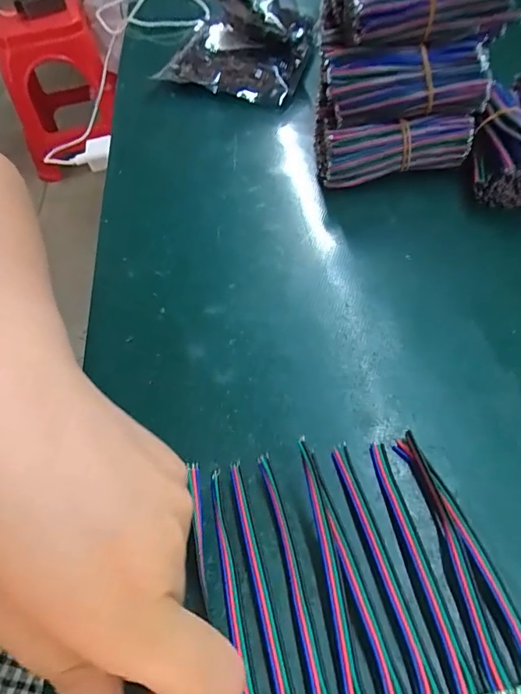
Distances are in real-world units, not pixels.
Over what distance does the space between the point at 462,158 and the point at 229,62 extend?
0.236m

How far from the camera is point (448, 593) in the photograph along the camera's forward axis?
177 millimetres

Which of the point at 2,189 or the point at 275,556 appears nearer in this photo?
the point at 275,556

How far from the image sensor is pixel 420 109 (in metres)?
0.311

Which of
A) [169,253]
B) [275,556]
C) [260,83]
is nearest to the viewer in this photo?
[275,556]

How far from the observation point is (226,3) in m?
0.421

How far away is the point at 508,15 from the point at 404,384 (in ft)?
0.852

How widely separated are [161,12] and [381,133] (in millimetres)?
421

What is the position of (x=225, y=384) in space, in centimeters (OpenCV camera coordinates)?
(-1.8, 2.0, 24.5)

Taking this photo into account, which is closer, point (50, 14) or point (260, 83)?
point (260, 83)

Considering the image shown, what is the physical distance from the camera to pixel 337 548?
7.43 inches

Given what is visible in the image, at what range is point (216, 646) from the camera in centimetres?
12.7

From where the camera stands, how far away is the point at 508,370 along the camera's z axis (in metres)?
0.236

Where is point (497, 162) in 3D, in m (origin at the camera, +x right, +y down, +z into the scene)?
(0.148, -0.115, 0.288)

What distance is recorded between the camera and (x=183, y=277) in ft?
0.973

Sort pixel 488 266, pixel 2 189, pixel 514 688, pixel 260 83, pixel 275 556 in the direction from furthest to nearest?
pixel 260 83 > pixel 488 266 > pixel 2 189 > pixel 275 556 > pixel 514 688

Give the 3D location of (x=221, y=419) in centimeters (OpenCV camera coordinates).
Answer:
(-1.9, 3.6, 23.2)

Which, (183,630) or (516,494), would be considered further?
(516,494)

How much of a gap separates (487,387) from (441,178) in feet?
0.570

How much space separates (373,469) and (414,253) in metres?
0.148

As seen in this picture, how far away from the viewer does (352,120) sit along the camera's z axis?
31.7cm

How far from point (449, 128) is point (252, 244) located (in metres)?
0.157

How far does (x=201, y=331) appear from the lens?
0.265m
